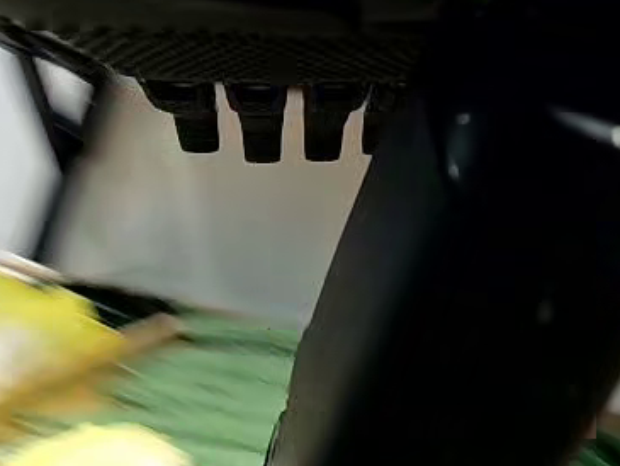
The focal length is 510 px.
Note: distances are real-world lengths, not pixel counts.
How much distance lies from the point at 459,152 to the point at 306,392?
0.045 metres

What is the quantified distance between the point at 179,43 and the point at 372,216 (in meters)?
0.038

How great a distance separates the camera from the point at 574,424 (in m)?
0.059

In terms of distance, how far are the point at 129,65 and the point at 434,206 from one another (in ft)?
0.190

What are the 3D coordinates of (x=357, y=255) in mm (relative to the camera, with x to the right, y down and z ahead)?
(6, 3, 67)

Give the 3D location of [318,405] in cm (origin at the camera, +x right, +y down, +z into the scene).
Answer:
(0.1, 2.4, 7.2)

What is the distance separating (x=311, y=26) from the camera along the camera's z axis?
2.42 inches

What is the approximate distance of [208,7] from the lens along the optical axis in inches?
2.30

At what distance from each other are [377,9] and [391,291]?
0.031 metres

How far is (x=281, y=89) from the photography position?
14.0 cm

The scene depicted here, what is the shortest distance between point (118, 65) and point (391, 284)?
0.059 metres

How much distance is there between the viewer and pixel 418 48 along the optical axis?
6.8cm

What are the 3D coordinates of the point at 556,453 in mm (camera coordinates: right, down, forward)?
(28, 25, 61)

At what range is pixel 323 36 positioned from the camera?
65 millimetres

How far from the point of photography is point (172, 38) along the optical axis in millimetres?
70

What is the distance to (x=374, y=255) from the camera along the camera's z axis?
62mm

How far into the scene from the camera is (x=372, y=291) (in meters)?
0.062
